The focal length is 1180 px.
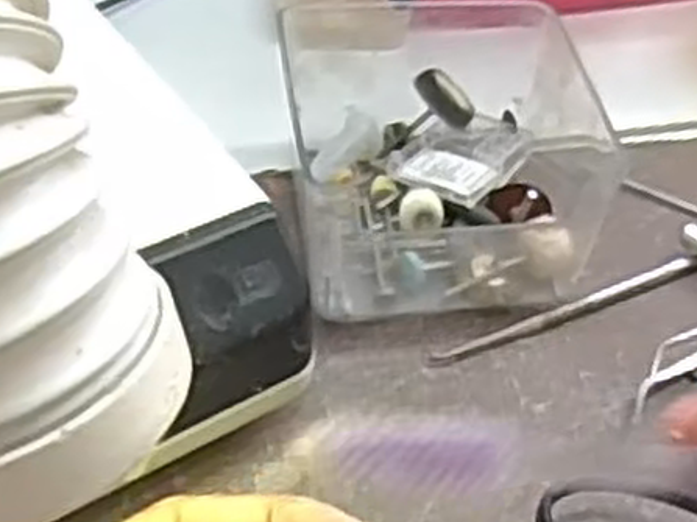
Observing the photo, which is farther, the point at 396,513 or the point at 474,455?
the point at 396,513

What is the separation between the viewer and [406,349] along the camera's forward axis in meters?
0.366

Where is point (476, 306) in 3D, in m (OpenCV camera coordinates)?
(0.041, 0.014, 0.375)

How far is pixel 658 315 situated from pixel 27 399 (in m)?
0.245

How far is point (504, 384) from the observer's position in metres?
0.358

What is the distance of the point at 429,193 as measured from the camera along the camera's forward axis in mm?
387

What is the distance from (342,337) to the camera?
36.7cm

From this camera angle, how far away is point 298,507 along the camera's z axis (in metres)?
0.250

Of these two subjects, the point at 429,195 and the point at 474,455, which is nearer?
the point at 474,455

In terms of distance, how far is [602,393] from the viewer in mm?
356

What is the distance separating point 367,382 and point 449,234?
5.8 cm

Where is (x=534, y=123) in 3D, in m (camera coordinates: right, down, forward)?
(0.067, -0.049, 0.420)

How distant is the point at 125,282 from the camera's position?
8.15 inches

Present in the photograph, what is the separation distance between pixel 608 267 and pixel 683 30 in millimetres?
146

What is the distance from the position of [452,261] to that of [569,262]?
0.037 m

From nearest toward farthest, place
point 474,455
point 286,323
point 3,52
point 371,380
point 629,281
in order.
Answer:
1. point 3,52
2. point 474,455
3. point 286,323
4. point 371,380
5. point 629,281

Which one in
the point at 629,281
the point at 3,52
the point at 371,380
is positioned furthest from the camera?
the point at 629,281

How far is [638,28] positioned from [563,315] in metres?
0.170

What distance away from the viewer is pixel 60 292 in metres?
0.188

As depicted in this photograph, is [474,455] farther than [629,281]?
No

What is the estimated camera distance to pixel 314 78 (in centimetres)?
40.9

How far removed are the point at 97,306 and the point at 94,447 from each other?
2.2 centimetres

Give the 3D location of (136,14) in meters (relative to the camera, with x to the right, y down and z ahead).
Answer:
(-0.087, -0.102, 0.489)
